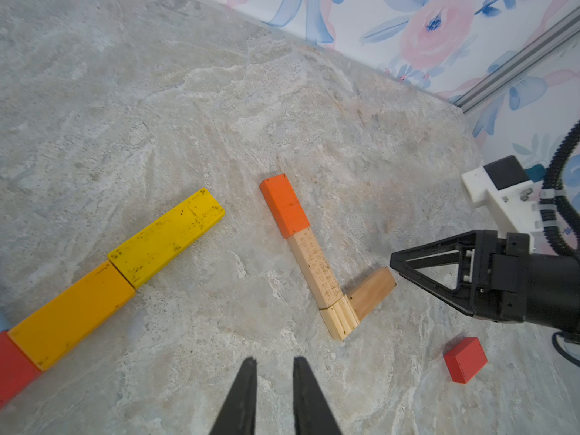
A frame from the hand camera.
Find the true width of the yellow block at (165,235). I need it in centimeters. 3.1 cm
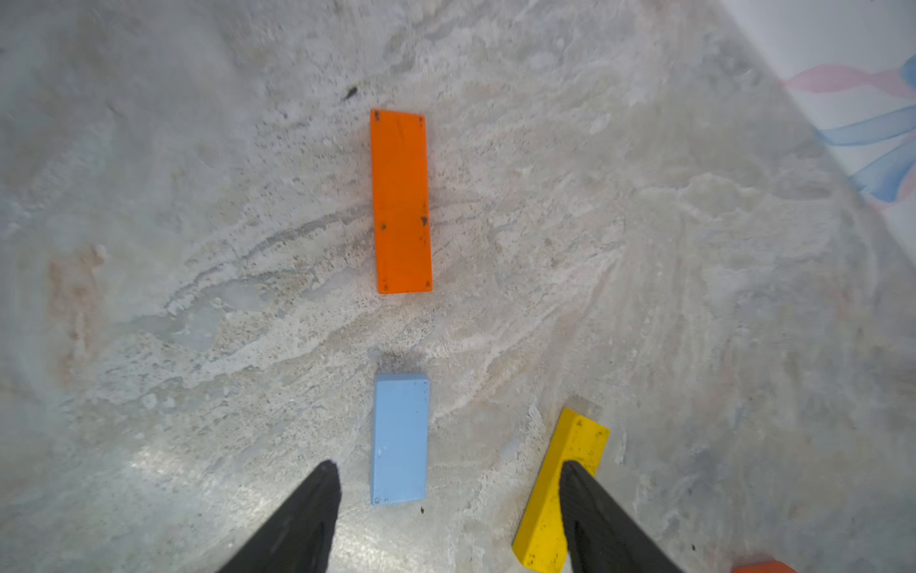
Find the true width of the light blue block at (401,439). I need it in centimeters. 2.9 cm
